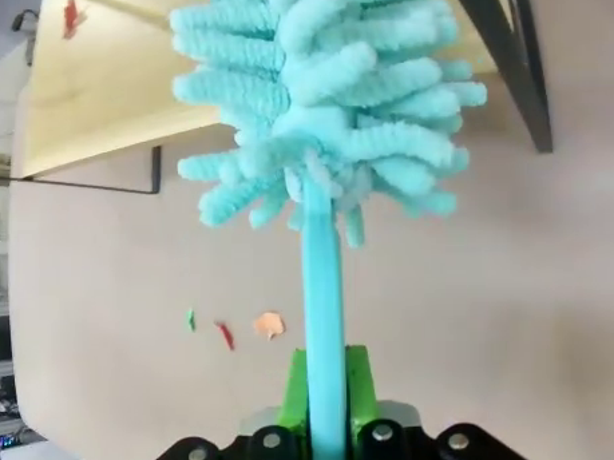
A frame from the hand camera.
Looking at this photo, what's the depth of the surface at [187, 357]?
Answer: 478mm
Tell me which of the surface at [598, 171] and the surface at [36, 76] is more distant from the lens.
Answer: The surface at [36, 76]
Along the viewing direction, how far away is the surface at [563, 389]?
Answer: 292mm
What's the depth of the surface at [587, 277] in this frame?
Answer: 289mm
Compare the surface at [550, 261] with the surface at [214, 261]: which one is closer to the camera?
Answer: The surface at [550, 261]
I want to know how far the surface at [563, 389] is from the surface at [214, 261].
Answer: 326mm
